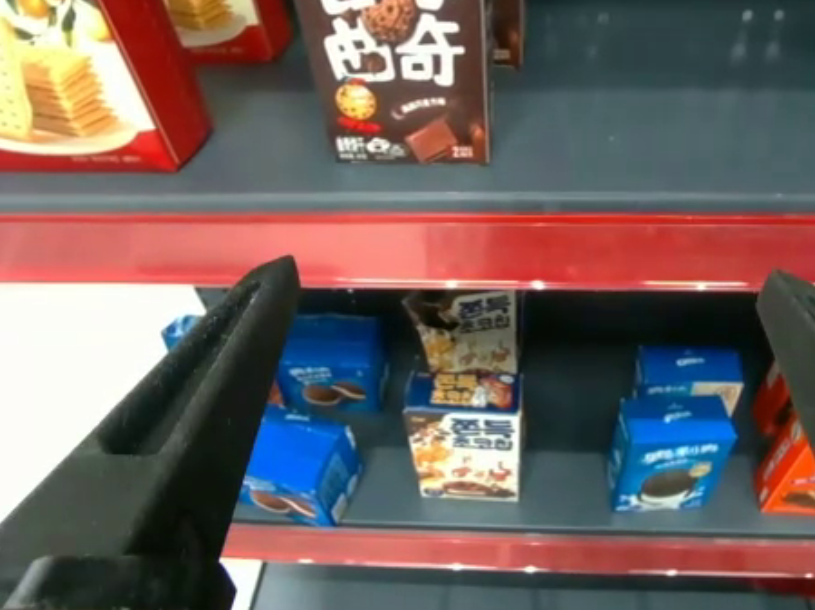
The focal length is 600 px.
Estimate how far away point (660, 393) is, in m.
0.58
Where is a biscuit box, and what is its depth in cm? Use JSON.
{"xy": [53, 89], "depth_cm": 30.6}
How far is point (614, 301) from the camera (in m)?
0.80
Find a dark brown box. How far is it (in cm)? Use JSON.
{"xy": [395, 35], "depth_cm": 28.5}
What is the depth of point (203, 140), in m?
0.36
